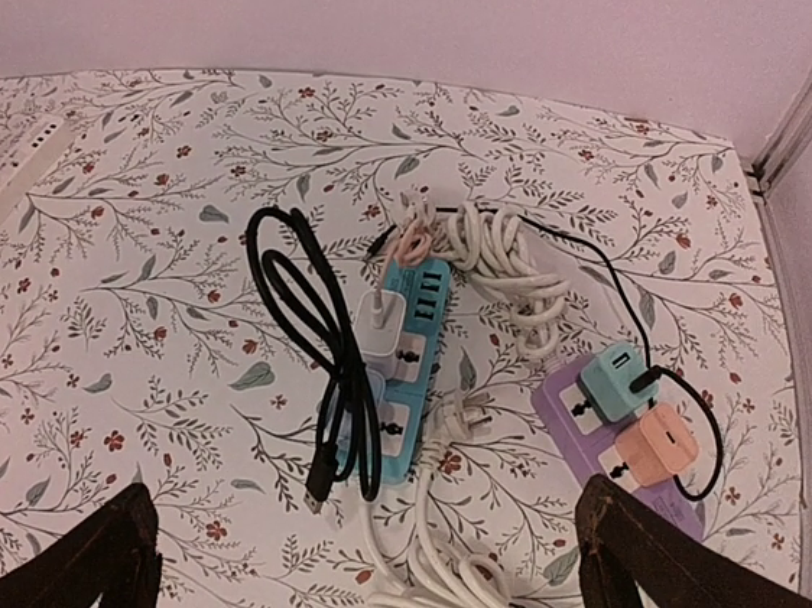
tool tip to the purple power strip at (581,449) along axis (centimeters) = 13
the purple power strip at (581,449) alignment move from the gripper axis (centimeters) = right by 14 and down by 14
